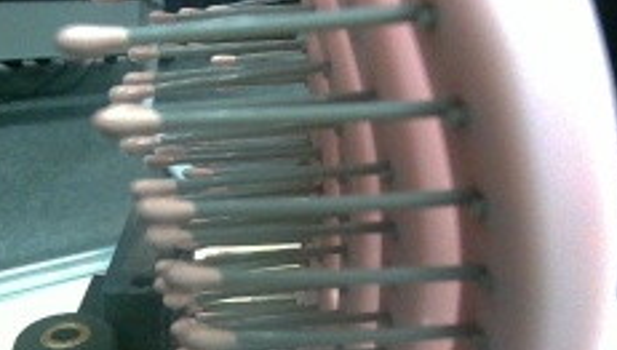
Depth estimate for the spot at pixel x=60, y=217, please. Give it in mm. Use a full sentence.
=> The estimated depth of the spot at pixel x=60, y=217 from the camera is 1337 millimeters.
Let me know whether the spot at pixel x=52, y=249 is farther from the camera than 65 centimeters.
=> yes
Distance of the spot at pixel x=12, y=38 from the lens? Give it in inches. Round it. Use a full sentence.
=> The z-distance from the camera to the spot at pixel x=12, y=38 is 57 inches.
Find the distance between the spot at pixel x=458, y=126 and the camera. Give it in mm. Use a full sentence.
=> In camera coordinates, the spot at pixel x=458, y=126 has a depth of 51 millimeters.
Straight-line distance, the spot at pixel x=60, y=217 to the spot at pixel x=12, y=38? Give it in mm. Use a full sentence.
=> The estimated distance from the spot at pixel x=12, y=38 to the spot at pixel x=60, y=217 is 507 millimeters.
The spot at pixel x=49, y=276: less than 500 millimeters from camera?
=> no
